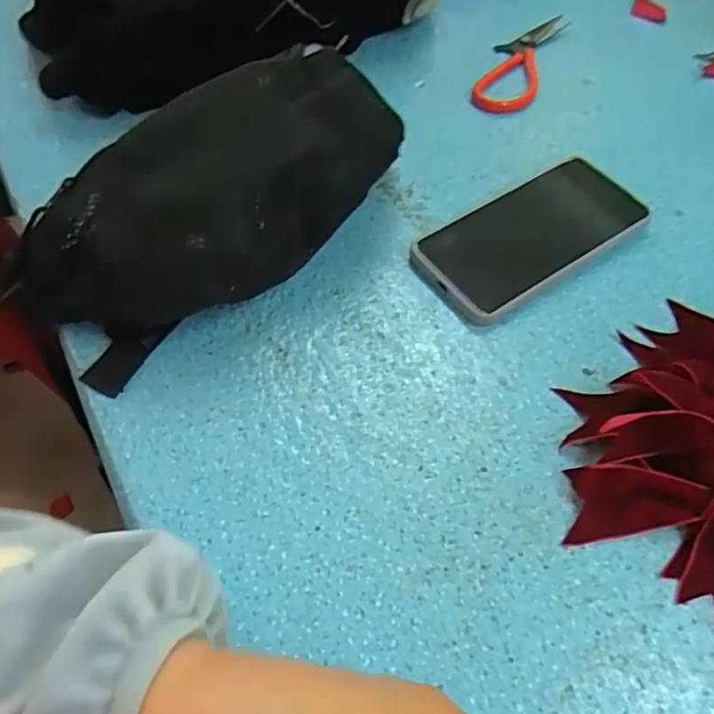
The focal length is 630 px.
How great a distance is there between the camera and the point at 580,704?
0.28m

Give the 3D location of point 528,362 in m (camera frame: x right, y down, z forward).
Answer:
(0.103, 0.004, 0.382)

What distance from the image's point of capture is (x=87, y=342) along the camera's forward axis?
0.38 m

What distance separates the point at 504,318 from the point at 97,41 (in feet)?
1.10

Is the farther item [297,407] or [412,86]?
[412,86]

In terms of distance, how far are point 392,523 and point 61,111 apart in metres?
0.40

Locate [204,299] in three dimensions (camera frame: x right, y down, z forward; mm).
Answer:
(-86, -32, 354)

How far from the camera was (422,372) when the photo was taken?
0.38 meters

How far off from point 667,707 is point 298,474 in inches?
7.95

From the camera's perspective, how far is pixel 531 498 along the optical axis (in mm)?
335

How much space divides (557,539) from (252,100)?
0.30m

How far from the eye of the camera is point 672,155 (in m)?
0.50

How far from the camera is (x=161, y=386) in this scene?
365 millimetres

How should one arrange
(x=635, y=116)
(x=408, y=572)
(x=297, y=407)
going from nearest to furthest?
1. (x=408, y=572)
2. (x=297, y=407)
3. (x=635, y=116)

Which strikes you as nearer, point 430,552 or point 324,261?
point 430,552

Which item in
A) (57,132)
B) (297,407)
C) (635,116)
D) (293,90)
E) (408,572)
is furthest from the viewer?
(635,116)

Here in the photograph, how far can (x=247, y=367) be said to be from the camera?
0.37m

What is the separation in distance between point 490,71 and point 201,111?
28.6 centimetres

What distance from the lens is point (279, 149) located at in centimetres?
35.6

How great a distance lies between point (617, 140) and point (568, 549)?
1.101 feet

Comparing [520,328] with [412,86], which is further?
[412,86]

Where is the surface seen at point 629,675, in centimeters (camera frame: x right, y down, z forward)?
(12.4, 14.5, 29.0)

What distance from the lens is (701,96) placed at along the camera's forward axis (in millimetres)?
543
